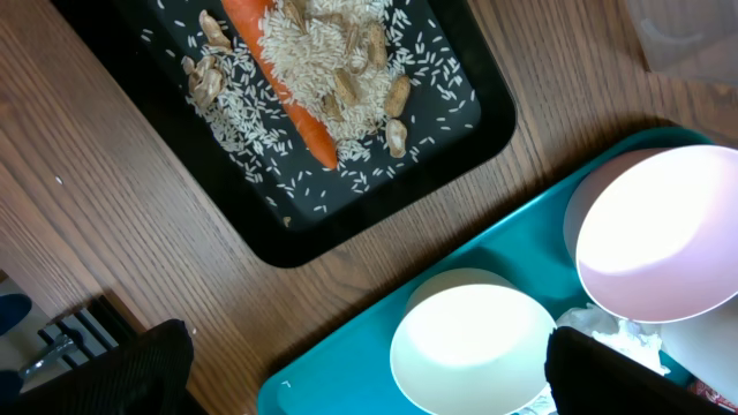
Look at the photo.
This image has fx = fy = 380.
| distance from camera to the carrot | 24 centimeters |
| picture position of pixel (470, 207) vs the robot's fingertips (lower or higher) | higher |
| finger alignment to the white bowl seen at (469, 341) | 8 centimeters to the right; 16 centimeters down |
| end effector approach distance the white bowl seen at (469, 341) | 16 centimeters |
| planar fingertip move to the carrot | 3 centimeters to the left; 0 centimeters up |
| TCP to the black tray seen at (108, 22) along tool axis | 19 centimeters |
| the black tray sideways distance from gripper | 16 centimeters to the left |
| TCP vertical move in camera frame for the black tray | up |
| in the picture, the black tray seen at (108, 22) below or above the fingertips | above |
